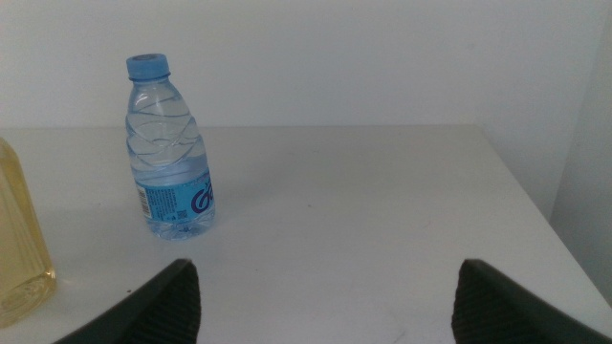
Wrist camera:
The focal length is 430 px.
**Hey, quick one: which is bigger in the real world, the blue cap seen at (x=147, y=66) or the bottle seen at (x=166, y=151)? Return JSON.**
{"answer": "bottle"}

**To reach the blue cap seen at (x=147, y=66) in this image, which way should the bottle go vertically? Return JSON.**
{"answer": "up"}

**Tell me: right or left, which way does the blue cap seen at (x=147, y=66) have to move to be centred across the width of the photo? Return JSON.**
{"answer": "right"}

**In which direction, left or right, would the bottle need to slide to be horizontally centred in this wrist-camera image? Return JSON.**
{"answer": "right"}

